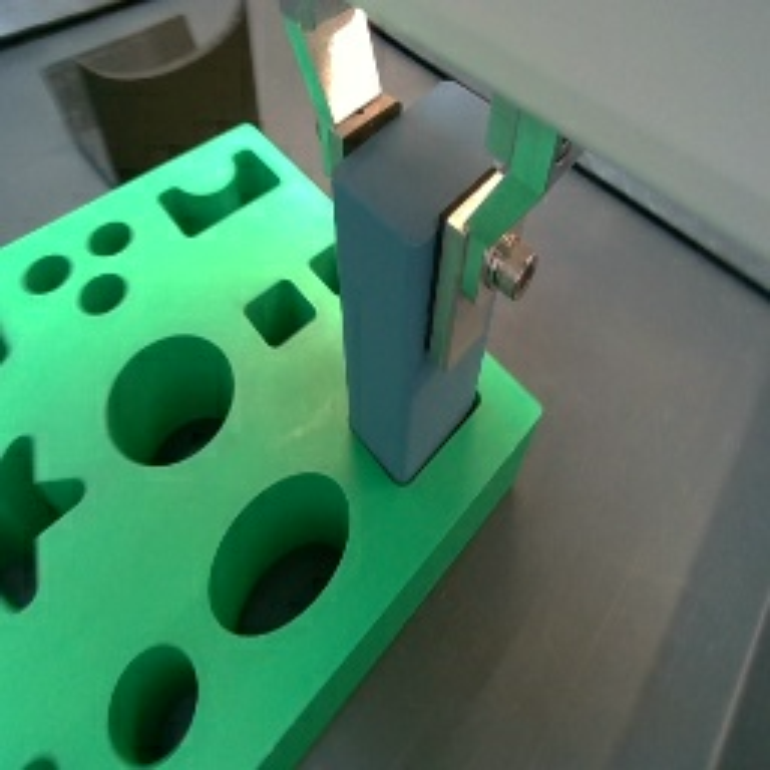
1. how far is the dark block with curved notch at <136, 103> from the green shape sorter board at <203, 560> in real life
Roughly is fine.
25 centimetres
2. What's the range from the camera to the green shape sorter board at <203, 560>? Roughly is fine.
17 centimetres
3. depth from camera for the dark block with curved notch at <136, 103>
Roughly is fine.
31 centimetres
